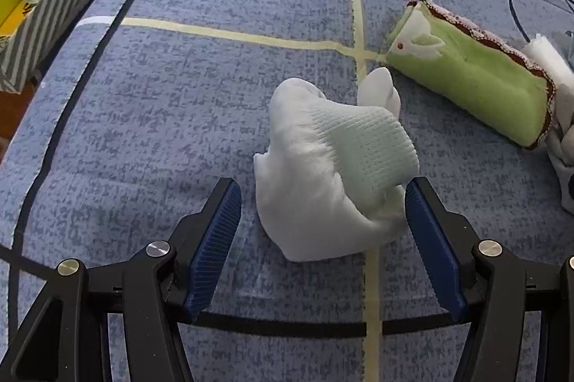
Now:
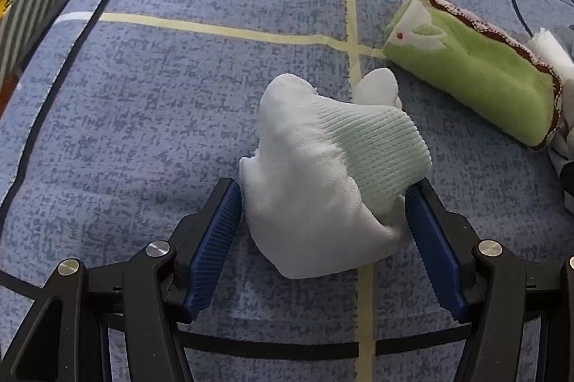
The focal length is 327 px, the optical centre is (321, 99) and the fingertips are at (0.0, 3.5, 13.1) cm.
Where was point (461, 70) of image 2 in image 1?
[458, 76]
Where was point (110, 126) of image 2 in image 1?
[135, 121]
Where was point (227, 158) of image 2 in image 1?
[246, 151]
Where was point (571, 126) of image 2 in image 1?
[565, 130]
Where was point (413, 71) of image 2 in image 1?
[413, 77]
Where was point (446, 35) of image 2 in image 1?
[444, 44]
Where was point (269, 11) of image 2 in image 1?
[281, 18]
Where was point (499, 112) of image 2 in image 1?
[494, 114]
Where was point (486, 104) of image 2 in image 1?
[482, 107]
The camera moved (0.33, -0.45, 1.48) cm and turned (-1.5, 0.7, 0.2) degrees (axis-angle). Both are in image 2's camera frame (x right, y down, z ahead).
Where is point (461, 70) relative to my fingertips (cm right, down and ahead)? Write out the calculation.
Same point in image 1: (458, 76)
Lens distortion: small
Corrected for the turn = (458, 76) rotated by (1.5, -0.7, -0.2) degrees = (454, 67)
Shift in x = 454 - 461 = -7 px, too small to triangulate
Depth by eye ≈ 16.1 cm
Right of the camera ≈ 7.4 cm
Down from the camera ≈ -1.5 cm
Offset = (right, down, depth) - fingertips = (7.4, -1.5, 16.1) - (0.0, 3.5, 13.1) = (7.4, -5.0, 3.0) cm
Between the fingers? no
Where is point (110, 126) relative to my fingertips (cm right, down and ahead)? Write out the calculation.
Same point in image 1: (135, 121)
Lens distortion: too large to triangulate
Depth by eye ≈ 12.8 cm
Right of the camera ≈ -9.7 cm
Down from the camera ≈ 1.2 cm
Offset = (right, down, depth) - fingertips = (-9.7, 1.2, 12.8) - (0.0, 3.5, 13.1) = (-9.7, -2.3, -0.3) cm
Between the fingers? no
